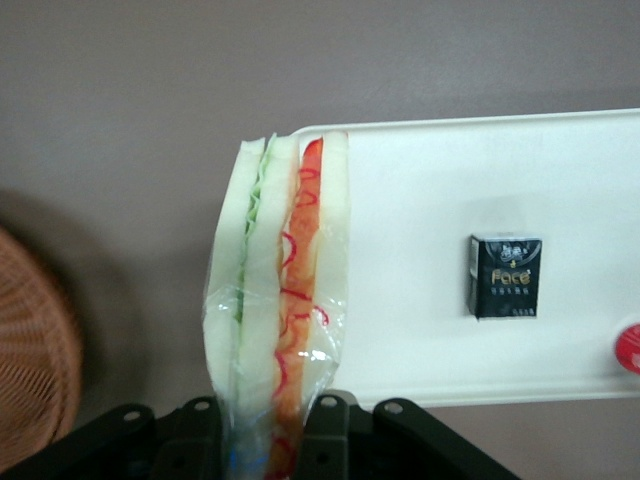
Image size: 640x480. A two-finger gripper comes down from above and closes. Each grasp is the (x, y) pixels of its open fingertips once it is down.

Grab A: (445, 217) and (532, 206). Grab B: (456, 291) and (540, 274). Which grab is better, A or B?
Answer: B

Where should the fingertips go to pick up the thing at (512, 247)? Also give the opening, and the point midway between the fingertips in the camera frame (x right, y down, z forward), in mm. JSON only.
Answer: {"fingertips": [[452, 265], [543, 287]], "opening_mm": 88, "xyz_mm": [160, 28, 352]}

